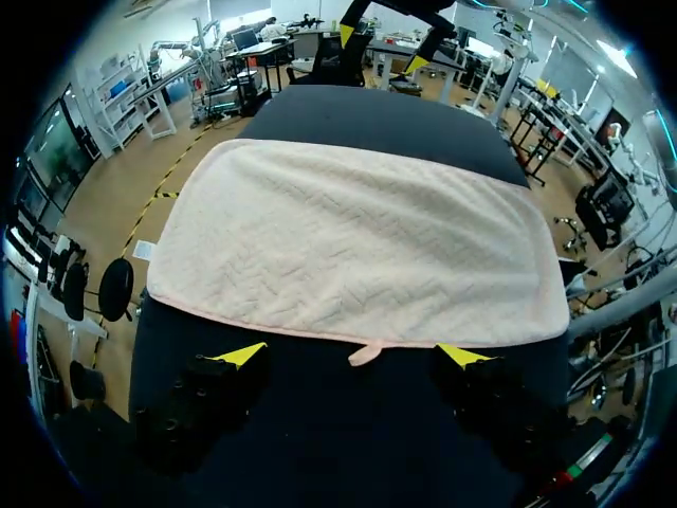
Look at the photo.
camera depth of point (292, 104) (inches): 17.8
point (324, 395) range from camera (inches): 8.0
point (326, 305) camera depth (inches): 9.6
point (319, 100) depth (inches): 18.3
